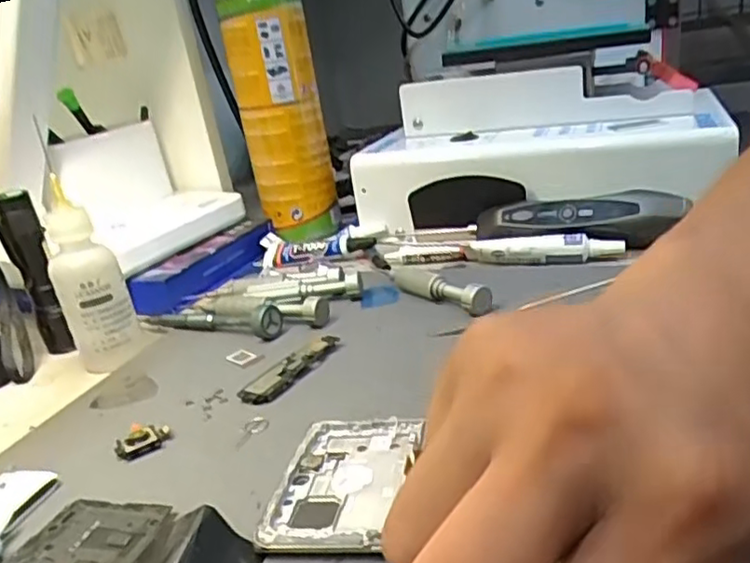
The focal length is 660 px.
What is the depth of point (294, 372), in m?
0.333
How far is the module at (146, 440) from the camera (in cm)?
28.7
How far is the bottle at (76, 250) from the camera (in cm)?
36.5
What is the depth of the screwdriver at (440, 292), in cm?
39.9
